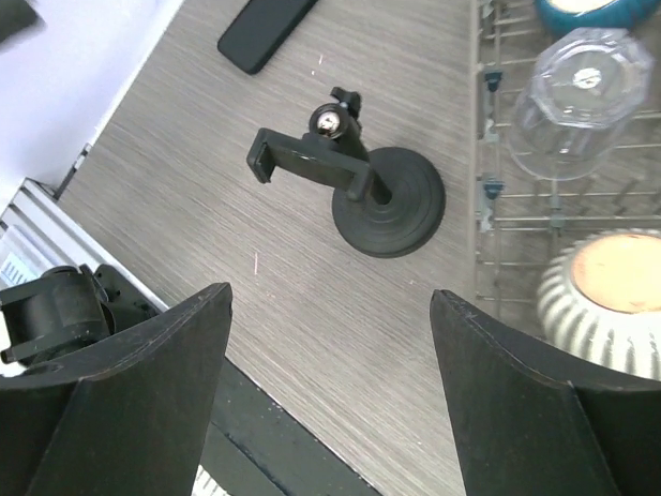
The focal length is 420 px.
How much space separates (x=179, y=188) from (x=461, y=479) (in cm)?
43.1

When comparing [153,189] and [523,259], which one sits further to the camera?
[153,189]

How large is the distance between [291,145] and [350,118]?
0.042 meters

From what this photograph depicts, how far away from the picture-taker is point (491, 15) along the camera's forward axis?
1.265 ft

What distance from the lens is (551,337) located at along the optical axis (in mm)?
256

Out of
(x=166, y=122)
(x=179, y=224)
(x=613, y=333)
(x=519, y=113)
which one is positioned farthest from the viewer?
(x=166, y=122)

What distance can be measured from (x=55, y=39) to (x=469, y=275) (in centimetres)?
59.2

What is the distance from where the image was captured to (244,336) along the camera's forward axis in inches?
17.55

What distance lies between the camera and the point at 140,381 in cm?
8.4

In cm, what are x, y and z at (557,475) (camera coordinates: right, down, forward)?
(3.7, 3.7, 6.6)

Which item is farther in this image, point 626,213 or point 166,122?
point 166,122

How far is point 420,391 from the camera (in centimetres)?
37.6

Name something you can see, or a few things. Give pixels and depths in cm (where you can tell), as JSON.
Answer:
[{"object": "clear glass", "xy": [576, 83]}, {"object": "phone", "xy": [269, 25], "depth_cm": 50.0}, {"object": "ribbed bowl", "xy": [614, 298], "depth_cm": 22.5}]

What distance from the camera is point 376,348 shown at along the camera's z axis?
397mm

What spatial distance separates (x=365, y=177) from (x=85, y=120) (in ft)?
1.889

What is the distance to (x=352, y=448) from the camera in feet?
1.270

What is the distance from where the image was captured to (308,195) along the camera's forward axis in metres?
0.451

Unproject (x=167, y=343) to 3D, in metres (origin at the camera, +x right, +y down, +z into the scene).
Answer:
(-0.037, 0.022, 0.097)
